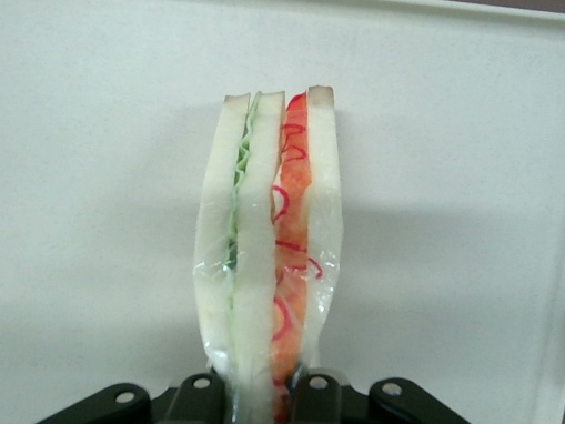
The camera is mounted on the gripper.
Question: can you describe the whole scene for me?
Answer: a sandwich in clear plastic wrap is upright between the black gripper fingers at the bottom of the view. it has white bread with a green leafy layer and an orange-red filling with pinkish-red squiggles. behind it is a plain, pale surface with soft shadows.

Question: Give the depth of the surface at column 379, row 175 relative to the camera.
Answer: 228 mm.

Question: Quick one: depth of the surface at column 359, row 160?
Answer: 226 mm.

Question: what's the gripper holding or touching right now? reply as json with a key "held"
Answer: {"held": "wrapped sandwich"}

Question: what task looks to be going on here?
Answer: picking or placing packaged food

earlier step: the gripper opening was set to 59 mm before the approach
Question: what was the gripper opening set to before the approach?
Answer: 59 mm

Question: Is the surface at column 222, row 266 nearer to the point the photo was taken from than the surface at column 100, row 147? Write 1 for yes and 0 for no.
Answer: 1

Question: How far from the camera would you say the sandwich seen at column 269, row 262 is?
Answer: 141 mm.

